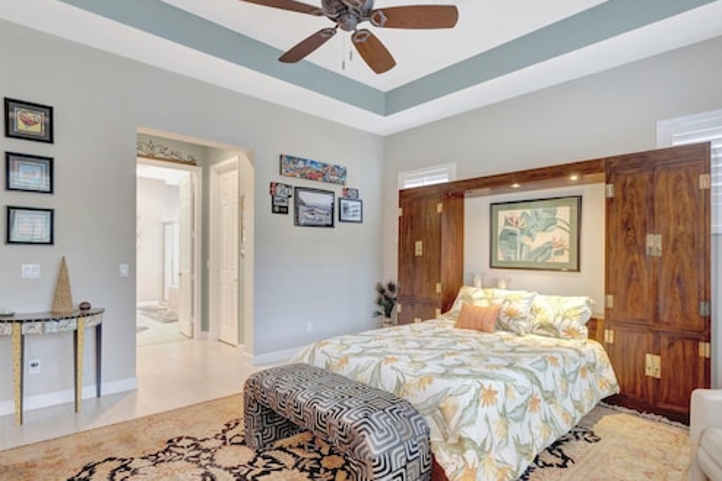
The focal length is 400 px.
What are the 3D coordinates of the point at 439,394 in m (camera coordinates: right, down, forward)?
(0.43, 0.85, 2.18)

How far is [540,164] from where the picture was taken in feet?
14.3

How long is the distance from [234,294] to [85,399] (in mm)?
2387

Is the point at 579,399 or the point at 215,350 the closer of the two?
the point at 579,399

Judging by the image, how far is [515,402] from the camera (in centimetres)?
231

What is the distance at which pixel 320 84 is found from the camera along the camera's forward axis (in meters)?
4.63

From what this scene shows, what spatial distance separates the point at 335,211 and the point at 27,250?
3274mm

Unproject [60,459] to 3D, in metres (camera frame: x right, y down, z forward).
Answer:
(-1.88, 1.38, 2.42)

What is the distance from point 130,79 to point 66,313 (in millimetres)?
2179

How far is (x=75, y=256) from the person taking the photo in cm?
348

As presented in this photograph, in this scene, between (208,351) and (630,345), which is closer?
(630,345)

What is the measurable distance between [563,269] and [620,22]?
2.16 meters

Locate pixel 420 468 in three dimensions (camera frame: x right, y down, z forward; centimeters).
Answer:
(30, 115, 196)

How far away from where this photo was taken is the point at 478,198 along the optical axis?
4880 millimetres

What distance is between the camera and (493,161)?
477 centimetres

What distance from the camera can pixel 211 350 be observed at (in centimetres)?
543

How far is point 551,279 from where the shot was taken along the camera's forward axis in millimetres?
4210

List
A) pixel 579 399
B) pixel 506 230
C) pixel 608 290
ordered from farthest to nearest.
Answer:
pixel 506 230 > pixel 608 290 > pixel 579 399

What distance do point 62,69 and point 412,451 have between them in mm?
4009

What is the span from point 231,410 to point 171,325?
4.85 metres

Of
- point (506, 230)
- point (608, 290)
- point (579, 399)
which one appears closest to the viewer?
point (579, 399)

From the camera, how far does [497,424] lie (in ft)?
7.01

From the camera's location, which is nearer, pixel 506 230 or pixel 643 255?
pixel 643 255
